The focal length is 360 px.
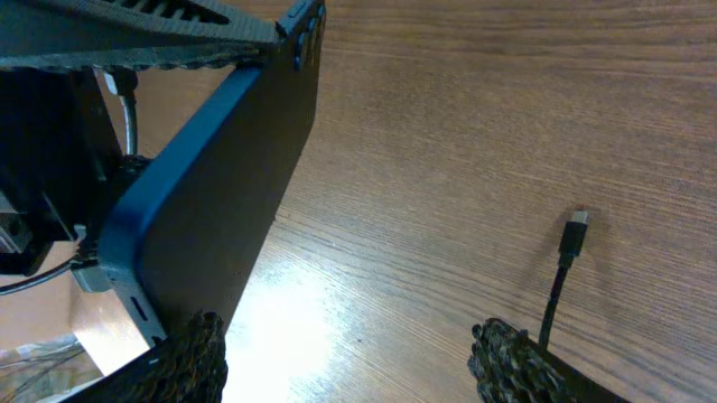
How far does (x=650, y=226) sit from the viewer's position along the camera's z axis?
0.180 metres

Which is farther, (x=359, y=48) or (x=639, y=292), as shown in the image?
(x=359, y=48)

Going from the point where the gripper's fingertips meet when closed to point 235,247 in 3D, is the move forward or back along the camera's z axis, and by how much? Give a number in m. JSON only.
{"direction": "forward", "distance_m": 0.029}

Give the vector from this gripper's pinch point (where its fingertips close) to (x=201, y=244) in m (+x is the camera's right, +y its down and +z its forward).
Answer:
(-0.041, -0.023, 0.003)

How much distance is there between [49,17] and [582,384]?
129 mm

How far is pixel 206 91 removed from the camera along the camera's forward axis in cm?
40.8

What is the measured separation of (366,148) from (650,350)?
20.7 cm

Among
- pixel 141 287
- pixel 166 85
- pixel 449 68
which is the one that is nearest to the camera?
pixel 141 287

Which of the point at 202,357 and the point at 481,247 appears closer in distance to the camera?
the point at 202,357

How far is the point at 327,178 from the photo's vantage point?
0.999 feet

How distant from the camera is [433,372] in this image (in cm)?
25.2

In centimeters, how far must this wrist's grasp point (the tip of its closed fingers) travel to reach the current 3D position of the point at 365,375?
21.8

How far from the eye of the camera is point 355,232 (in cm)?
28.8

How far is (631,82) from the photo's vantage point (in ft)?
0.600

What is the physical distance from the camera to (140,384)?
6.1cm

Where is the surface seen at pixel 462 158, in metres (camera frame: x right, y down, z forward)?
(0.069, -0.027, 0.236)

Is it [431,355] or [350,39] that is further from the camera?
[350,39]

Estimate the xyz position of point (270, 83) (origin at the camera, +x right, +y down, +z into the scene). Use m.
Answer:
(-0.027, -0.038, 0.117)

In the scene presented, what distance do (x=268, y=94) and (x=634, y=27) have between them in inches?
7.42

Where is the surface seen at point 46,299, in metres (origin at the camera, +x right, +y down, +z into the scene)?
(-0.575, 0.185, 0.670)

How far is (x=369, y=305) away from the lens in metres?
0.283

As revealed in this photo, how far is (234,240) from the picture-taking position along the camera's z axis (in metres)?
0.121

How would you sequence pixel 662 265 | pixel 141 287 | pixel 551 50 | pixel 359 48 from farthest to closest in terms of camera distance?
pixel 359 48, pixel 551 50, pixel 662 265, pixel 141 287

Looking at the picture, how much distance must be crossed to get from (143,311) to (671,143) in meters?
0.228

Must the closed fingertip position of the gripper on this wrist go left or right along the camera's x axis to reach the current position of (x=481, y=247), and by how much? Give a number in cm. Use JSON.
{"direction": "right", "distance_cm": 8.0}

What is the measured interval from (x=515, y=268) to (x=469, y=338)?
0.057m

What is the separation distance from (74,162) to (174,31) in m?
0.085
